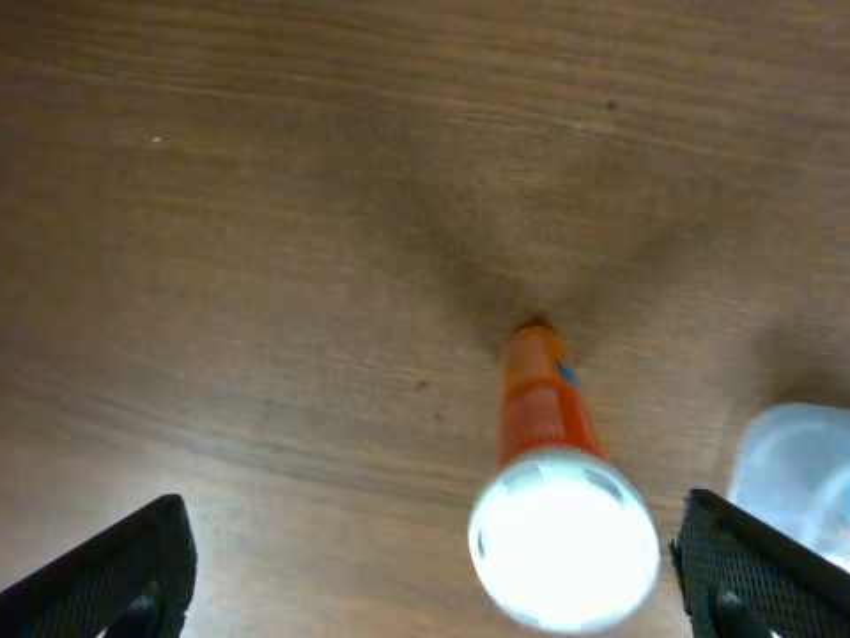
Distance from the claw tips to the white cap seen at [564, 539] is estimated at 2.7 centimetres.
